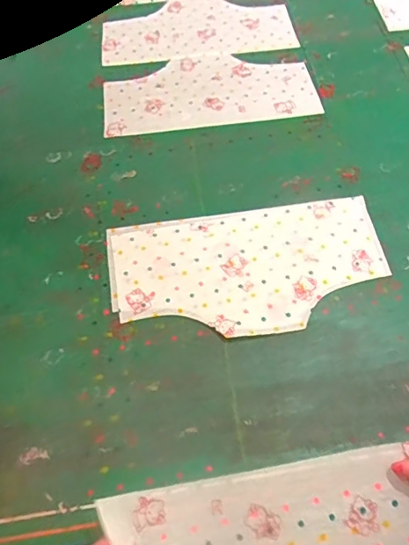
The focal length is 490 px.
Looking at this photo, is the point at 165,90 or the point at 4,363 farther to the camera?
the point at 165,90

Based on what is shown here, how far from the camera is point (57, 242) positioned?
2.061ft

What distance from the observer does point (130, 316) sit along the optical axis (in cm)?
57.0

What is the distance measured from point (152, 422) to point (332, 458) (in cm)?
18.2

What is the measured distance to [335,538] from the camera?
44.6 centimetres

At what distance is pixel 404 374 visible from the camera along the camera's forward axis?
0.527 meters

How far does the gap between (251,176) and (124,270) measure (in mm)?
222

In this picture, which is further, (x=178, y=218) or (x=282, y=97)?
(x=282, y=97)

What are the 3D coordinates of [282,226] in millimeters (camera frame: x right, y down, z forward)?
(101, -59, 631)

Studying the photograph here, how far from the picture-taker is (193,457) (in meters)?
0.489

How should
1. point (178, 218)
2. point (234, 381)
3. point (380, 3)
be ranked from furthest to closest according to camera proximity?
point (380, 3) > point (178, 218) > point (234, 381)

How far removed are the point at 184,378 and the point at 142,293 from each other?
11.8 cm

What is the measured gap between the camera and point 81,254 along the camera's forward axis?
0.617 metres

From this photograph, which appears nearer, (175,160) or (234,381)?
(234,381)

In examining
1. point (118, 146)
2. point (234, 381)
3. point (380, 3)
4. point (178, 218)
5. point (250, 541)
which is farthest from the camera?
point (380, 3)

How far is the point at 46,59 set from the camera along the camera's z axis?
0.829 m

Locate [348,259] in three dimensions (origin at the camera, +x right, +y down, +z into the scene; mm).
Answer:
(177, -16, 601)

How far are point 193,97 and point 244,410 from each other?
0.499m

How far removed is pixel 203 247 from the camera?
617 millimetres

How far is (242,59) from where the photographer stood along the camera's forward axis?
81.9 centimetres

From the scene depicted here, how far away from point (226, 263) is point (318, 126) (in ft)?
0.908

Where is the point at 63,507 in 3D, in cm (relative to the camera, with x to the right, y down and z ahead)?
(-13.4, 22.3, 46.9)

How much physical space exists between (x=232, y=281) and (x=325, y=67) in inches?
17.07
